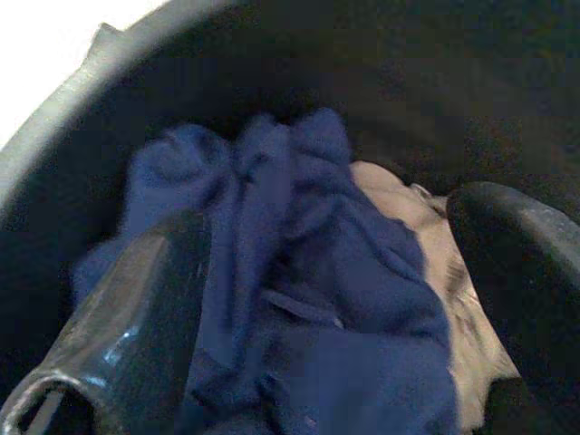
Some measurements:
Depth-wise, of the point at (64,172) and the point at (316,287), the nearer is the point at (64,172).
Depth-wise, of the point at (276,293) and the point at (109,56), the nearer is the point at (109,56).
Depth-wise, of the point at (169,364) and the point at (310,398), the nearer is the point at (169,364).
